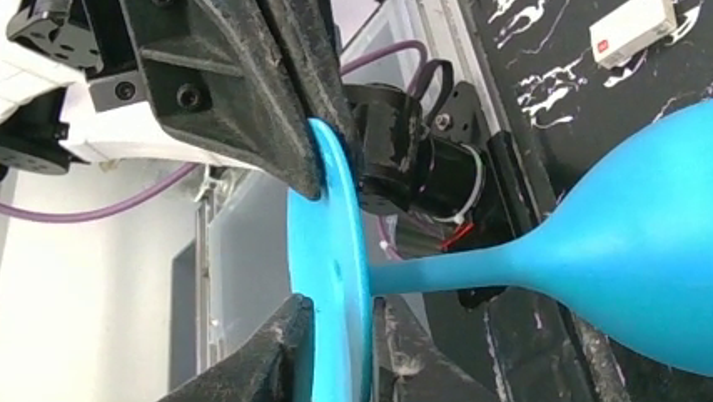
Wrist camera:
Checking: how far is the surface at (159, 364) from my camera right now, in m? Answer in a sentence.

The estimated depth of the surface at (159, 364) from the camera is 2.507 m.

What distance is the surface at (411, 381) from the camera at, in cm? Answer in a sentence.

The z-distance from the camera to the surface at (411, 381) is 9.3 cm.

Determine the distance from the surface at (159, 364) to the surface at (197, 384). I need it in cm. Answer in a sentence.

Going straight from the surface at (159, 364) to the surface at (197, 384) covers 256.1 cm.

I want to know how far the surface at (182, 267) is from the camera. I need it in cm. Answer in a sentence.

From the viewpoint of this photo, the surface at (182, 267) is 268.5 cm away.

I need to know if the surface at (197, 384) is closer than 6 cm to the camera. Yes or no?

No

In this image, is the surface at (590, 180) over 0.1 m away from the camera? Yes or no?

Yes

